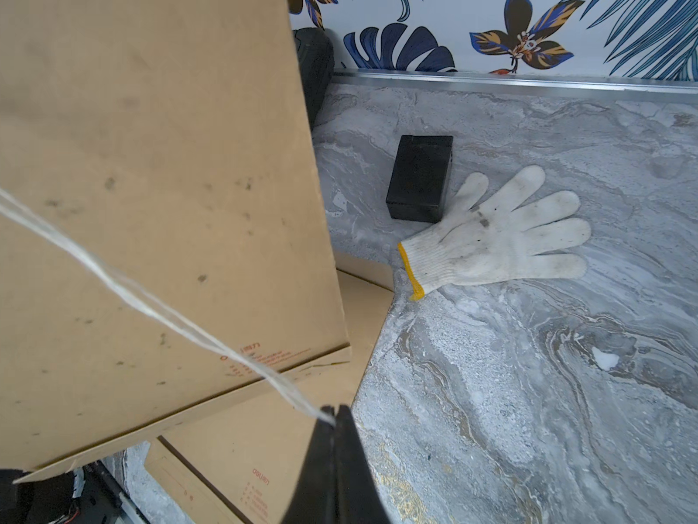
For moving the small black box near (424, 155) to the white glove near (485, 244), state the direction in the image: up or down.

down

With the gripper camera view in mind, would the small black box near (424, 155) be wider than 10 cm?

No

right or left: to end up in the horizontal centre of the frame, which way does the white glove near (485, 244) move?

left

